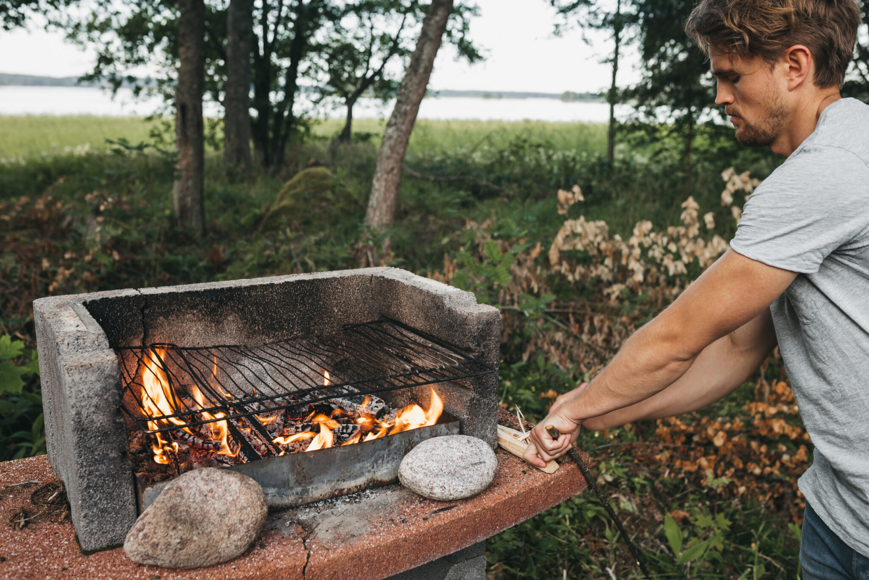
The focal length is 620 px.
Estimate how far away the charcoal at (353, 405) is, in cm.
255.1
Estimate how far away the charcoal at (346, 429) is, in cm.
230.1
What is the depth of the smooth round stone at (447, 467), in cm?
202.0
